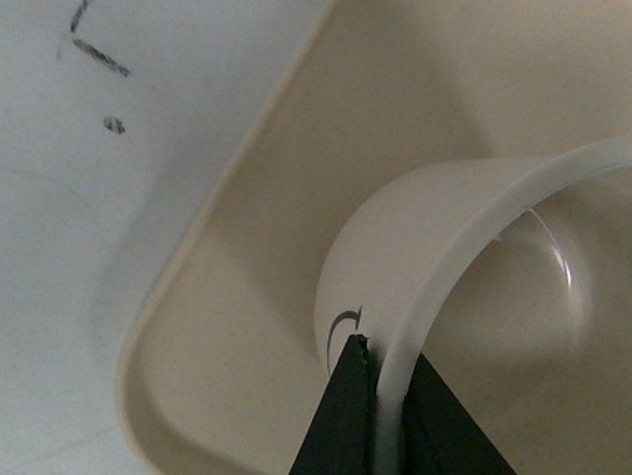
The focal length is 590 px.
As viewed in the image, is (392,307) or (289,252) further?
(289,252)

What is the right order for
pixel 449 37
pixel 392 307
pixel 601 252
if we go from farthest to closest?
pixel 449 37 → pixel 601 252 → pixel 392 307

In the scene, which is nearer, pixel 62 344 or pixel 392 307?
pixel 392 307

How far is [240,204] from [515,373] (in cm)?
9.6

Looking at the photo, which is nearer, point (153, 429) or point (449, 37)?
point (153, 429)

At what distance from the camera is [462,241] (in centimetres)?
8.0

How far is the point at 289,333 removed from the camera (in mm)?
182

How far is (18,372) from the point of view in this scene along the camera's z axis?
0.162 meters

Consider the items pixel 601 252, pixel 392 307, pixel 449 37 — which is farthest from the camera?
pixel 449 37

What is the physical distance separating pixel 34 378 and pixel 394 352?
0.122 metres

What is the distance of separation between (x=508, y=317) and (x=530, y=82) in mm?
86

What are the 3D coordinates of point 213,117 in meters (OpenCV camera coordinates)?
(-0.030, -0.036, 0.174)

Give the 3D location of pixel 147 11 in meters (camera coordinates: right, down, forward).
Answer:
(-0.049, -0.066, 0.168)

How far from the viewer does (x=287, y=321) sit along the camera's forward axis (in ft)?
0.597

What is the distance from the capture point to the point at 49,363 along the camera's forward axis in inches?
6.47

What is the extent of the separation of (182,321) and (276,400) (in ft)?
0.123

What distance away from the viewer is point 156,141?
0.558 feet

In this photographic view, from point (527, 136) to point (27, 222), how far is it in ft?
0.533

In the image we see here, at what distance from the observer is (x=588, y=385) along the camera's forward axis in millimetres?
167

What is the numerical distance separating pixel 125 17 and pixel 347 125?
73 millimetres

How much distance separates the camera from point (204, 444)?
0.176 meters

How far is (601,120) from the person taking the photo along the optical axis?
0.214 m

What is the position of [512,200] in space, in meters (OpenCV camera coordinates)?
(0.027, -0.005, 0.080)
